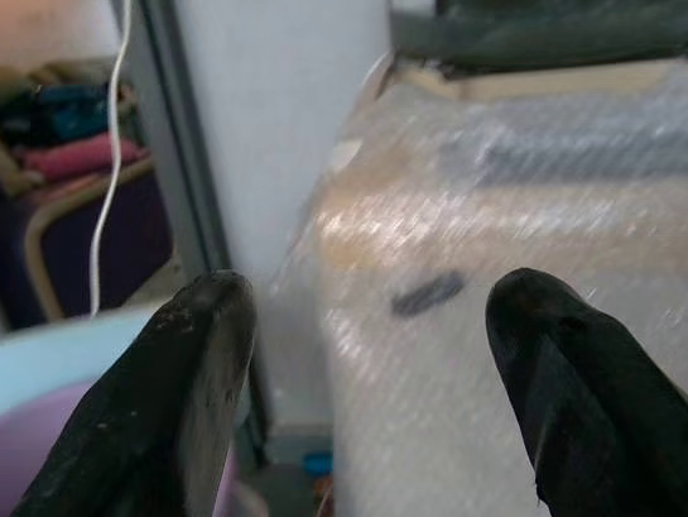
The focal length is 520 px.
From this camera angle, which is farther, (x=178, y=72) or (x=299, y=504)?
(x=299, y=504)

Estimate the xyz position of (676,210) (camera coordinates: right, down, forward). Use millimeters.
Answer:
(176, -25, 271)

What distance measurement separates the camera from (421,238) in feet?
0.974

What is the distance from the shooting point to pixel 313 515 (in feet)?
3.006

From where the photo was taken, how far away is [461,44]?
0.532m

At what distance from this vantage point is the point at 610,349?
7.0 cm

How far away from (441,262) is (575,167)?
90 mm

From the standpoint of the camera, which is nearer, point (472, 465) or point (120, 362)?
point (120, 362)

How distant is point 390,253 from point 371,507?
7.17 inches

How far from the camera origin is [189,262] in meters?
0.833

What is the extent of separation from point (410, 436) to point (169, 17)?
0.635 m

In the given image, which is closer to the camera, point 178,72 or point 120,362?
point 120,362

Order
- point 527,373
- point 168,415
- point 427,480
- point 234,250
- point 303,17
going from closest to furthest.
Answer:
point 168,415, point 527,373, point 427,480, point 303,17, point 234,250

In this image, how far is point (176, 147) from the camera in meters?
0.767

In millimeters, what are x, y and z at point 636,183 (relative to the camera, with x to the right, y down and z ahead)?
(157, -40, 275)

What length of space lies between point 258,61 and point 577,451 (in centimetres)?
74.7

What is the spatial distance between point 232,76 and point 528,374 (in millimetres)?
745

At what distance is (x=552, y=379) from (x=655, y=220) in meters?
0.242

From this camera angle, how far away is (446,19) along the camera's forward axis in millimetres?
526

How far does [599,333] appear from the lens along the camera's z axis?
73mm

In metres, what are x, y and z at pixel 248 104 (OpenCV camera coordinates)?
(-0.144, -0.229, 0.763)

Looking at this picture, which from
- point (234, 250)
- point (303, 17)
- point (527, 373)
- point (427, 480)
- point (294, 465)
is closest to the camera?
point (527, 373)

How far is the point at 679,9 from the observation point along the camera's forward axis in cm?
49.2
